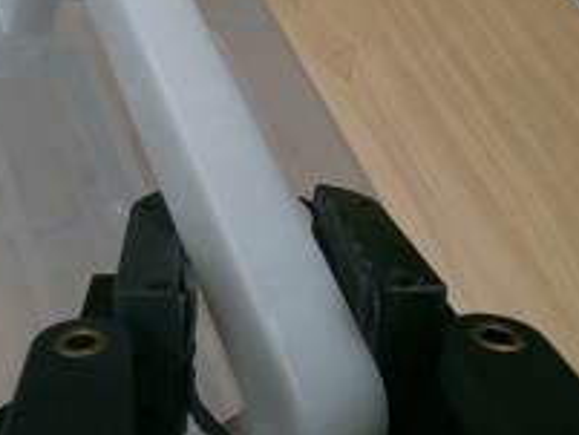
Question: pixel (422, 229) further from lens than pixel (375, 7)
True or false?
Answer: False.

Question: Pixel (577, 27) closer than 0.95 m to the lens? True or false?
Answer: True.

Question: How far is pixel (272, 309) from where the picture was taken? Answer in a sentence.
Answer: The range from the camera to pixel (272, 309) is 0.083 m.

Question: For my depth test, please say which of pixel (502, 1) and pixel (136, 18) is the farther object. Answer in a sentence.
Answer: Of the pair pixel (502, 1) and pixel (136, 18), the one farther out is pixel (502, 1).

